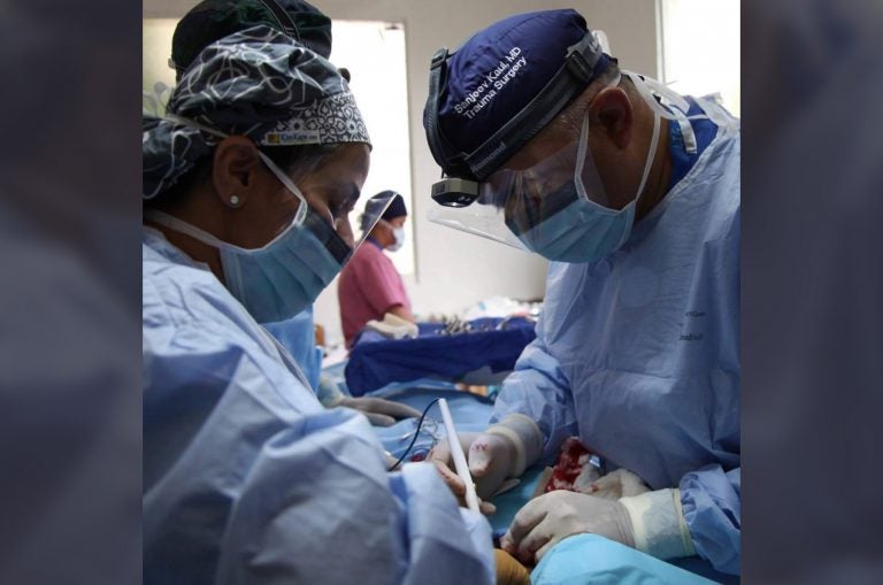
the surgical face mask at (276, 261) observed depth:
0.915 m
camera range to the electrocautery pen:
0.959 m
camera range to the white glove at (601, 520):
1.035 m
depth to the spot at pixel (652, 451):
1.148 m
